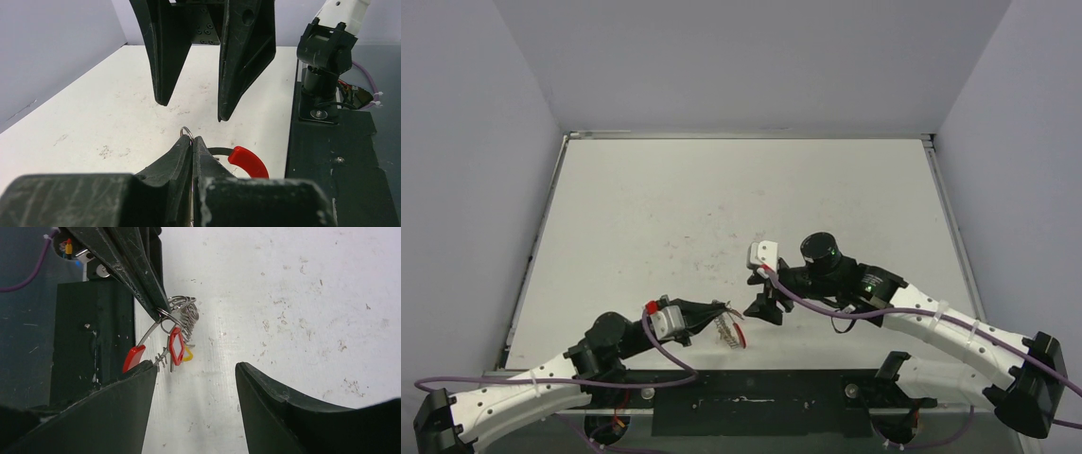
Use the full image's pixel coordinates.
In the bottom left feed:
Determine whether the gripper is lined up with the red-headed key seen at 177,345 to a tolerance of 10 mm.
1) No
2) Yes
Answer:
1
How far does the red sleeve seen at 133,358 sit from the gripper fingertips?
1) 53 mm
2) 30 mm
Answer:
1
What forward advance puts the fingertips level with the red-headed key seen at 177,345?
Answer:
34 mm
